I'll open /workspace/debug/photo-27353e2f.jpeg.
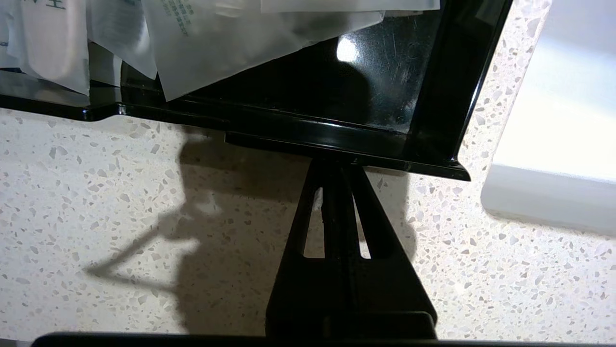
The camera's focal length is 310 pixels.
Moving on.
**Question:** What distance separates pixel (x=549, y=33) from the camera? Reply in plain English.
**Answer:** The depth of pixel (x=549, y=33) is 5.6 inches.

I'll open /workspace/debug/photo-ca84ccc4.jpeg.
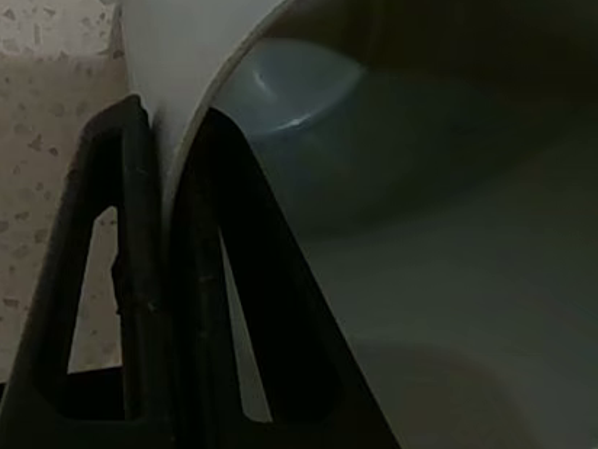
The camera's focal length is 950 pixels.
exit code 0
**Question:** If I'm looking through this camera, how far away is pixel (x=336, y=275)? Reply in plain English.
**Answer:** The distance from the camera to pixel (x=336, y=275) is 7.6 inches.

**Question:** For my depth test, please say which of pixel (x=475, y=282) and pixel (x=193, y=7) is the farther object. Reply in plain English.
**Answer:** Ranking pixel (x=475, y=282) and pixel (x=193, y=7) by depth, the farther comes out as pixel (x=475, y=282).

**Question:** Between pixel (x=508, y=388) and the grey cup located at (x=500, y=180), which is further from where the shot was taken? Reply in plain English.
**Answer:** Looking at the grey cup located at (x=500, y=180) and pixel (x=508, y=388), the one further back is the grey cup located at (x=500, y=180).

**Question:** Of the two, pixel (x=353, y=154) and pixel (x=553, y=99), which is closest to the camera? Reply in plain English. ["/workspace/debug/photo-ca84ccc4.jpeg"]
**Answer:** Of the two, pixel (x=353, y=154) and pixel (x=553, y=99), the one nearest the camera is pixel (x=553, y=99).

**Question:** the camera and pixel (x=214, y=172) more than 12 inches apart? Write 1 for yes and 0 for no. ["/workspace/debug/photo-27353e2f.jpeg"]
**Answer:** 0

